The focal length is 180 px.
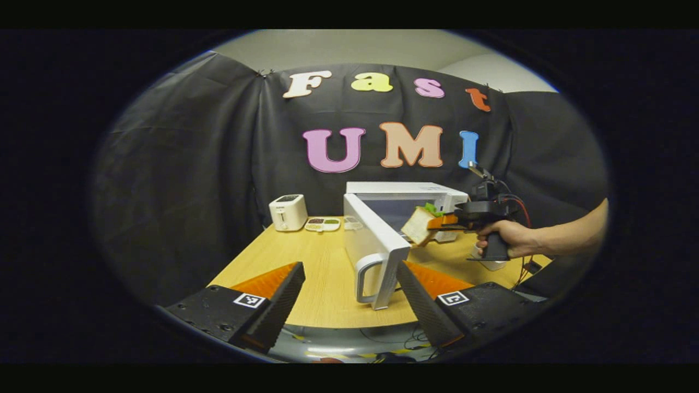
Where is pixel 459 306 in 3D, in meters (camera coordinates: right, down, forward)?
(0.055, 0.060, 0.058)

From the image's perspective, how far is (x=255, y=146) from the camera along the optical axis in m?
0.782

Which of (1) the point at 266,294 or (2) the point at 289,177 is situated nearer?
(1) the point at 266,294

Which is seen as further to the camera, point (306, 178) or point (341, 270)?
point (306, 178)

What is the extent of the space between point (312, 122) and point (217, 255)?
2.787 ft

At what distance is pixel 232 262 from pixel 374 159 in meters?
0.785

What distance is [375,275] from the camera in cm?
25.3

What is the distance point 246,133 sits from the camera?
70.6 centimetres

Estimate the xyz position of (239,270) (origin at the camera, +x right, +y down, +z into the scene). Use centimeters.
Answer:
(-31.4, 22.9, 38.8)

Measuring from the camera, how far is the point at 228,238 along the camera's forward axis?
0.650m

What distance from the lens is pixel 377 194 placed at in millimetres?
521

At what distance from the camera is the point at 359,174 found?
86.5cm

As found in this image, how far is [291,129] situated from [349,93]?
36.9cm

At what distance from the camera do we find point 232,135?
2.008ft

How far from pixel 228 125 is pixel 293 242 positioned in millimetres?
646

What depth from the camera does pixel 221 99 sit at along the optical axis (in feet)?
1.531

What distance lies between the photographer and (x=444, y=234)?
55.0cm

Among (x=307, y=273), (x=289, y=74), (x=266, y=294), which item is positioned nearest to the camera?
(x=266, y=294)

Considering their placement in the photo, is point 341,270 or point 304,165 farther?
point 304,165

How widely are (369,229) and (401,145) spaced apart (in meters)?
0.687

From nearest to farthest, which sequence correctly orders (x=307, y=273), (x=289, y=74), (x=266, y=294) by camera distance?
1. (x=266, y=294)
2. (x=307, y=273)
3. (x=289, y=74)

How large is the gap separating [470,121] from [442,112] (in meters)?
0.202

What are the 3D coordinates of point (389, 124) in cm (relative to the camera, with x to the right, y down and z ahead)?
(20.0, -42.6, 78.0)
